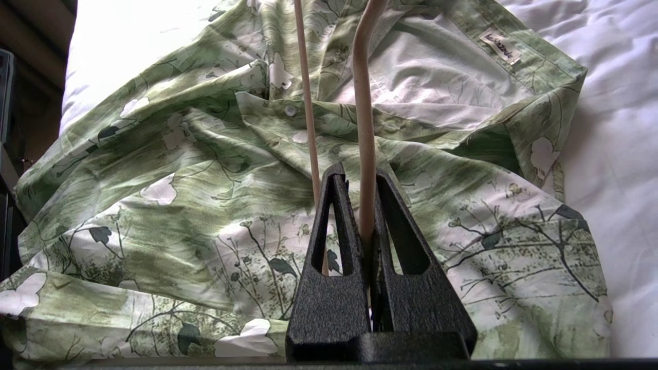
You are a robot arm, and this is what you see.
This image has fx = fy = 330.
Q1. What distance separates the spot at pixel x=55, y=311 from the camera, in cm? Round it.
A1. 27

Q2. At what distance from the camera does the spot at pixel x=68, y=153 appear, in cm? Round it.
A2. 36

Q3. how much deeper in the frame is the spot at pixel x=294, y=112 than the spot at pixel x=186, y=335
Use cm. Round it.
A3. 9

